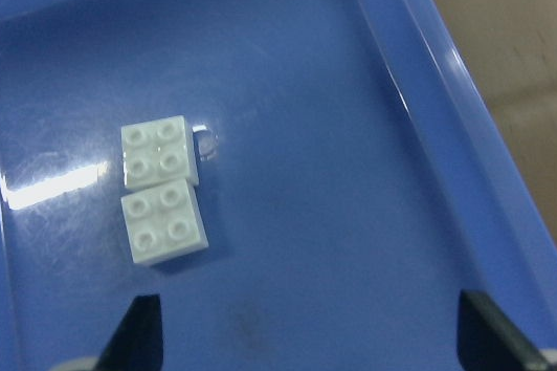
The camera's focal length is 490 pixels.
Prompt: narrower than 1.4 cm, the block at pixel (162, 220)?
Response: No

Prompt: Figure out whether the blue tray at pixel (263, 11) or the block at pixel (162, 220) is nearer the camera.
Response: The block

